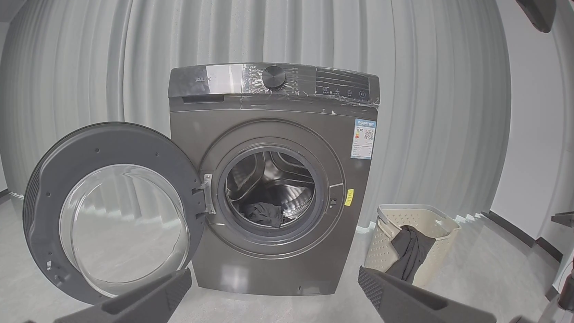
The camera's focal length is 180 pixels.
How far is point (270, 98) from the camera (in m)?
0.436
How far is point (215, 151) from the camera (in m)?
0.500
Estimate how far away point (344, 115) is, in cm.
44.6
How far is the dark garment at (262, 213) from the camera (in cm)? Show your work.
Real span: about 18.2 cm
Edges: (241, 209), (282, 217)
Span in pixels = sqrt((282 - 241)^2 + (217 - 209)^2) = 42 px
Depth = focal length * real span / span in pixels = 180 * 18.2 / 42 = 78.0 cm
